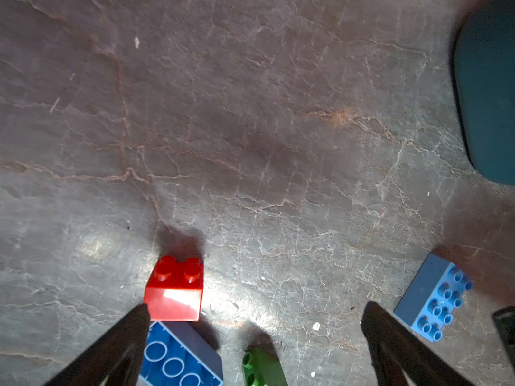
If I drag the red lego near (173, 291) straight toward the green lego near (263, 370), which way does it move in the image, right or left?
Right
Someone says the blue brick near (439, 286) is nearer to the camera than the red lego near (173, 291). Are they right?
No
If the green lego near (263, 370) shifted slightly right in the frame, would the horizontal distance between the green lego near (263, 370) and the red lego near (173, 291) shrink?
No
To push the blue brick near (439, 286) away from the gripper, which side of it should your hand go on, right or left, as seen from the camera?
Left
If the photo were rotated 90 degrees clockwise, which would be further right: the red lego near (173, 291) or the green lego near (263, 370)?
The red lego
A laser rangefinder at the camera fires one pulse that strikes both the red lego near (173, 291) and the blue brick near (439, 286). Does the reflection off the red lego near (173, 291) come back earlier?
Yes
